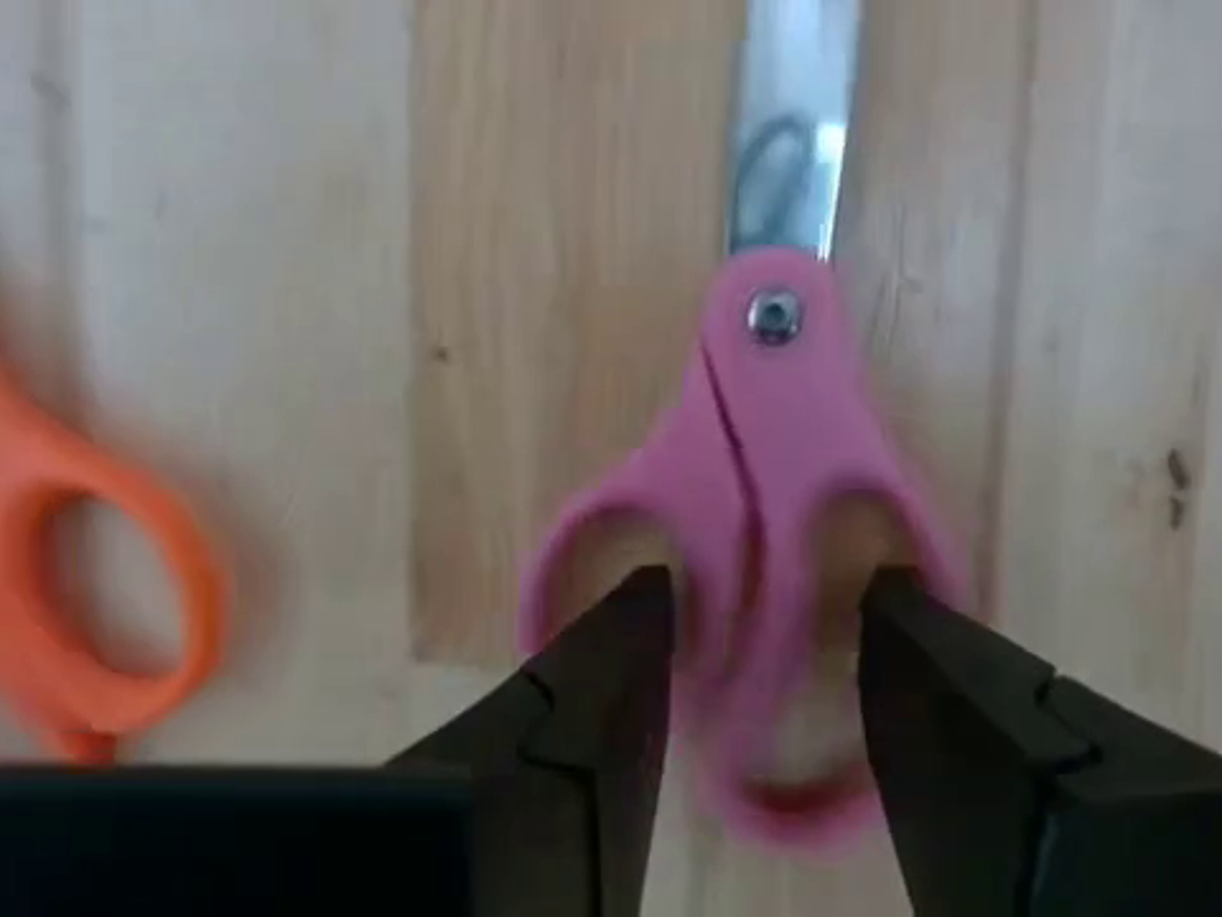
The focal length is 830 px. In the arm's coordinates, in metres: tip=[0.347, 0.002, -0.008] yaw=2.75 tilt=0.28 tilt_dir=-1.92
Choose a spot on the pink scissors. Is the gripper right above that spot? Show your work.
Pink scissors: at (770, 444)
Where the gripper would land: (762, 604)
Error right in the image ≈ 0.001 m
Error up in the image ≈ 0.021 m
Image right, in the arm's axes = (cos(yaw), sin(yaw)) = (cos(2.75), sin(2.75)) = (-0.924, 0.382)
Image up, in the arm's axes = (-sin(yaw), cos(yaw)) = (-0.382, -0.924)
Move = error right × image right + error up × image up = 0.001 × (-0.924, 0.382) + 0.021 × (-0.382, -0.924) = (-0.009, -0.019) m
New position = tip + move = (0.347, 0.002) + (-0.009, -0.019) = (0.338, -0.017) m
Distance to move = √((-0.009)² + (-0.019)²) = 0.021 m
Lined up (within 0.02 m)? 0.021 ≥ 0.02, so no
